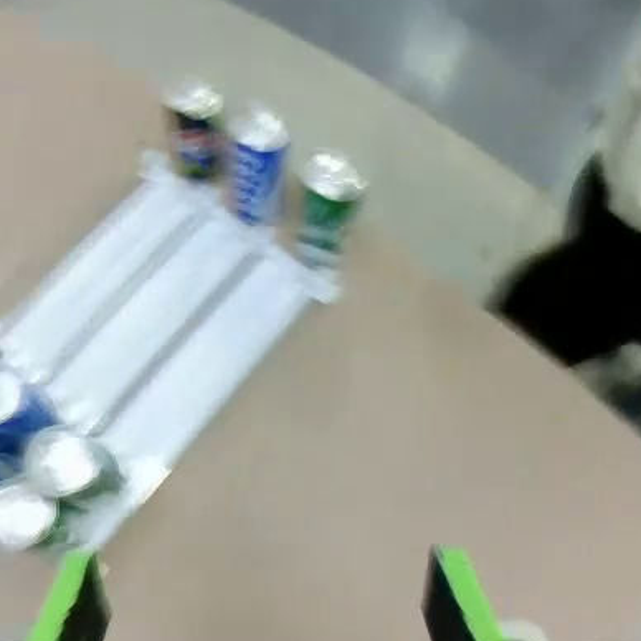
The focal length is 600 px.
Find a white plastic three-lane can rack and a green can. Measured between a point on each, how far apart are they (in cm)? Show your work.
White plastic three-lane can rack: at (139, 334), depth: about 57.7 cm
Green can: at (334, 185), depth: about 49.4 cm
Offset across the image: about 22.0 cm
Depth offset = 57.7 - 49.4 = 8.3 cm
Straight-line distance = sqrt(offset across the image^2 + depth offset^2) = sqrt(22.0^2 + 8.3^2) = 23.5 cm
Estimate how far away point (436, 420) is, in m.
0.57
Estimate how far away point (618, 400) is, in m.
1.39
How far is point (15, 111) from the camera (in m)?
0.67
